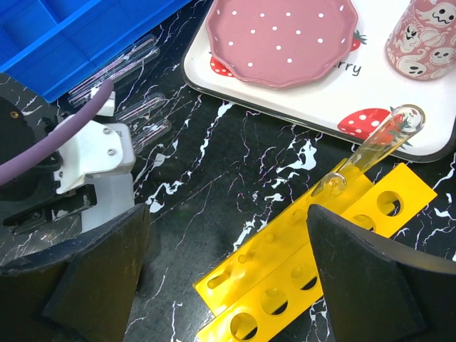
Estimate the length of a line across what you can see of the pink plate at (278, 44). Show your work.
Physical span: about 18.0 cm
Edges: (210, 44), (351, 44)
Apparent span = 351 - 210 = 141 px
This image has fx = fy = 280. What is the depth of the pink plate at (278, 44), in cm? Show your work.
Depth = focal length * physical span / apparent span = 280 * 18.0 / 141 = 35.7 cm
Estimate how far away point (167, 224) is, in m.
0.345
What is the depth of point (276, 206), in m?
0.335
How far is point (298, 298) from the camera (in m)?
0.224
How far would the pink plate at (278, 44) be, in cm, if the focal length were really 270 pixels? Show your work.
Depth = focal length * physical span / apparent span = 270 * 18.0 / 141 = 34.5 cm
